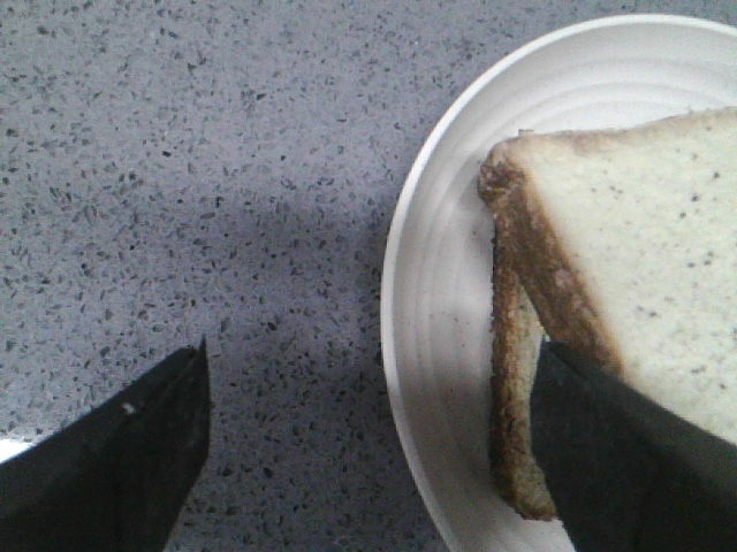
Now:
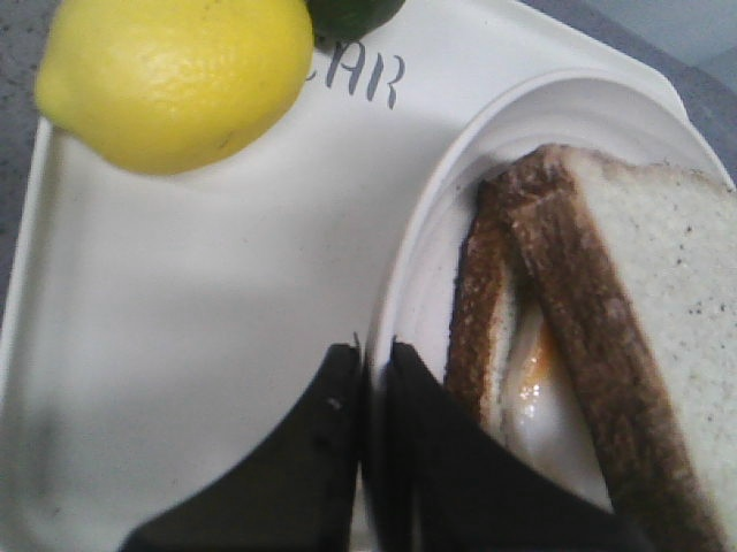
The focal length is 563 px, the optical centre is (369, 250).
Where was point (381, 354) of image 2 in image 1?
moved
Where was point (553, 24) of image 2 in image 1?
out of view
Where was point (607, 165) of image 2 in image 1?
moved
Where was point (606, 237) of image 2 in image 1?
moved
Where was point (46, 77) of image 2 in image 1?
out of view
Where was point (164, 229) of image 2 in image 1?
out of view
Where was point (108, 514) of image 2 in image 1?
out of view
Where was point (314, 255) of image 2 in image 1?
out of view
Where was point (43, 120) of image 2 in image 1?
out of view
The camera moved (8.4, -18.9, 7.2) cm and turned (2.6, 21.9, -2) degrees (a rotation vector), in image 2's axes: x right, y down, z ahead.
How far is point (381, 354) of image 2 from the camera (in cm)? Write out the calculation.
In image 1: it moved, so can't triangulate
Depth by eye: about 10.9 cm
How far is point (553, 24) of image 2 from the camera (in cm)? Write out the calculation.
In image 1: out of view, so can't triangulate
Depth by eye: about 33.8 cm
